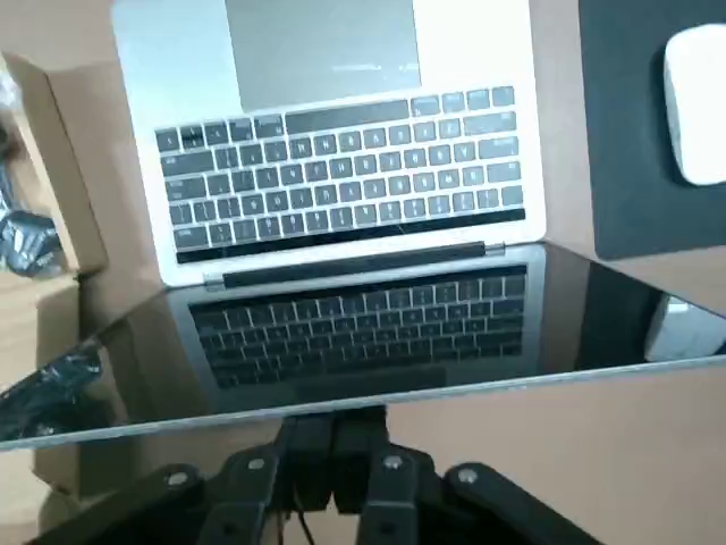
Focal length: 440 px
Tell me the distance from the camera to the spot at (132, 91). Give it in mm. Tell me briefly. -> Roughly 329 millimeters.
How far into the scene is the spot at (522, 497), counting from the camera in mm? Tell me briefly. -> I'd estimate 90 millimeters.
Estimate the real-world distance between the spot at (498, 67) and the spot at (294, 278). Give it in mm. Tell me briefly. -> Roughly 221 millimeters.
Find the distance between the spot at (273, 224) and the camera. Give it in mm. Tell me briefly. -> I'd say 342 millimeters.
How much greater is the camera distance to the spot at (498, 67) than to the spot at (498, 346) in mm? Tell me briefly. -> The spot at (498, 67) is 133 millimeters farther back.
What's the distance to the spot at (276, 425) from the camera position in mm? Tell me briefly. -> Somewhere near 368 millimeters.
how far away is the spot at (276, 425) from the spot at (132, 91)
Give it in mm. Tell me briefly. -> 286 millimeters
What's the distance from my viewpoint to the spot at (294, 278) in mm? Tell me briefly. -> Somewhere near 337 millimeters.
